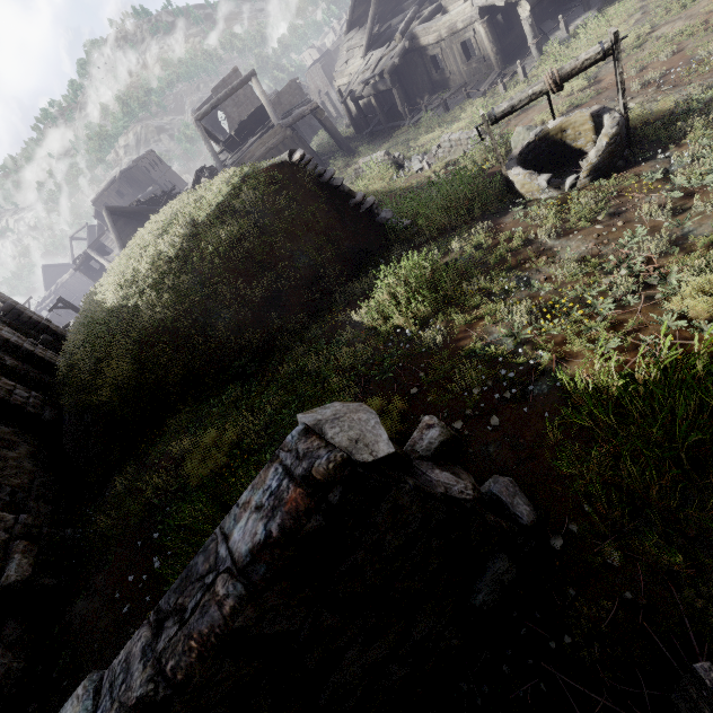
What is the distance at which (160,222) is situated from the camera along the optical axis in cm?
842

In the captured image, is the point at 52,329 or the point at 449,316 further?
the point at 52,329

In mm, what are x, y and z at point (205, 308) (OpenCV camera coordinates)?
(-2997, -952, 7158)

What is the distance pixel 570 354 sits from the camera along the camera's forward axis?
161 inches

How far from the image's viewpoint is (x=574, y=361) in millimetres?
4004

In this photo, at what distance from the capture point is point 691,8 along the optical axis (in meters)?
10.6

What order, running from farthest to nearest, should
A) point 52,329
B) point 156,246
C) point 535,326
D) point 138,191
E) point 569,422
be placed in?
point 138,191 → point 52,329 → point 156,246 → point 535,326 → point 569,422

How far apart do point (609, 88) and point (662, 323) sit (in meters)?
10.0

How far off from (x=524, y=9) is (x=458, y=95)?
143 inches

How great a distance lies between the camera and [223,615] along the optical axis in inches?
52.9

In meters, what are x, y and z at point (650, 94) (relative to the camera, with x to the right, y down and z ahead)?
(6.87, -6.13, 8.45)

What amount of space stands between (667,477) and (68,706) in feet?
12.0

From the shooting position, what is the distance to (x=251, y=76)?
23.0 metres

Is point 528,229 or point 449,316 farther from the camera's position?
point 528,229

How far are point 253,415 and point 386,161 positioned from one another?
12865 millimetres

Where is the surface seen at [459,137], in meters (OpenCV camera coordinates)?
(3.23, -6.88, 11.32)

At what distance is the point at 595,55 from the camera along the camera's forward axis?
5867mm

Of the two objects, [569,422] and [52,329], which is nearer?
[569,422]

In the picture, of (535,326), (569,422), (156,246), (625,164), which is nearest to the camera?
(569,422)

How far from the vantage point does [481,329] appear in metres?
5.08

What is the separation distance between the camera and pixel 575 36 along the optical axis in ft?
49.2

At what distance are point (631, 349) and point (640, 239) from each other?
7.15 ft

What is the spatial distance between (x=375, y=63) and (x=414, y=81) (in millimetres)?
2564
